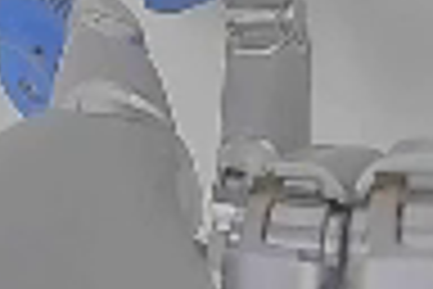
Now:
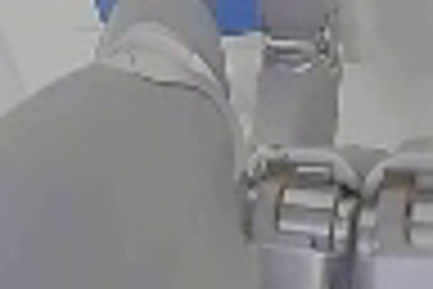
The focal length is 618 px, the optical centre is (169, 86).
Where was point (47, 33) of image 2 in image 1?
out of view
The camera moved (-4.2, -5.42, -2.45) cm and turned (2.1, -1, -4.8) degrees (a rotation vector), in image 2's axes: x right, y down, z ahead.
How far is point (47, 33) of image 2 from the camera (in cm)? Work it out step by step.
In image 1: out of view, so can't triangulate
Depth by eye ≈ 23.7 cm
